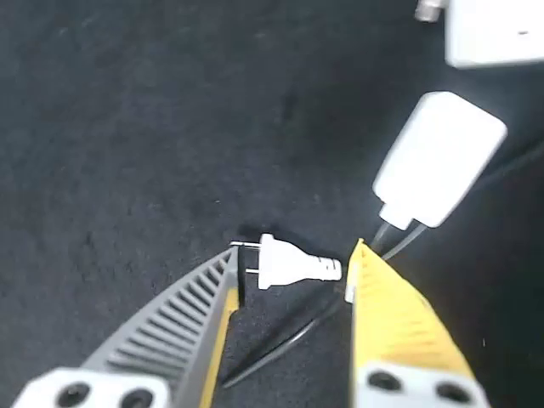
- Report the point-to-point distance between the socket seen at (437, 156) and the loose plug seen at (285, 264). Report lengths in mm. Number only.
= 79
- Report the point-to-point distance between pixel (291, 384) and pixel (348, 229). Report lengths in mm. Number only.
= 89
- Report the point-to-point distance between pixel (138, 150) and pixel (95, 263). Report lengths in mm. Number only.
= 63
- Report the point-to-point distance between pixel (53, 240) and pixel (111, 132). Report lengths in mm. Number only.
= 64
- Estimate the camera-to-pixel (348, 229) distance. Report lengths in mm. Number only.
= 182
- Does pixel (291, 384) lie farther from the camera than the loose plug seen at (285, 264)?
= yes
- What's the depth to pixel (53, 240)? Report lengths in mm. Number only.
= 193
